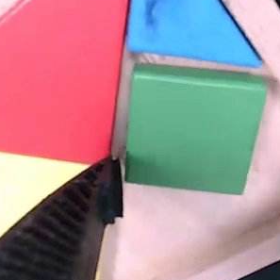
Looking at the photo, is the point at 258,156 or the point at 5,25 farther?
the point at 258,156

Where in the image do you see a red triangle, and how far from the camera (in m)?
(35, 75), 0.116 m

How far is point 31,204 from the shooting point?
14.0cm

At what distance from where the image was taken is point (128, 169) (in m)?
0.125

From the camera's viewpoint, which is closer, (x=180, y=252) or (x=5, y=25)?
(x=5, y=25)

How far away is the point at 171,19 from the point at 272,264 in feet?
0.314

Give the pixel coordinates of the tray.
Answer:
[279, 55]

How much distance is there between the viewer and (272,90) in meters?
0.118

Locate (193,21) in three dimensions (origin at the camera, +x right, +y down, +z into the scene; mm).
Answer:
(13, -29, 102)

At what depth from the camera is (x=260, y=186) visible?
0.443 ft

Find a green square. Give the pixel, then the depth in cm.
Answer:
[194,128], 11.6 cm

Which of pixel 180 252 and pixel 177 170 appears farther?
pixel 180 252

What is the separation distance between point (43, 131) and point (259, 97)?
0.202ft

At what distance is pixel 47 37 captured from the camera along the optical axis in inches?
4.35

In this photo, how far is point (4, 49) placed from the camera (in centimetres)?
11.3

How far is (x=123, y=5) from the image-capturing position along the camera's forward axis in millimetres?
105

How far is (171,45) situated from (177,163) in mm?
35

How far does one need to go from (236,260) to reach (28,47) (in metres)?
0.095

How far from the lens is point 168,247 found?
15.0 centimetres

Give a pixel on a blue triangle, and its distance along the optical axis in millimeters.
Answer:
[180,12], 102 millimeters

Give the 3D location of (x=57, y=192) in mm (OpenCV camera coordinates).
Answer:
(-21, 13, 111)
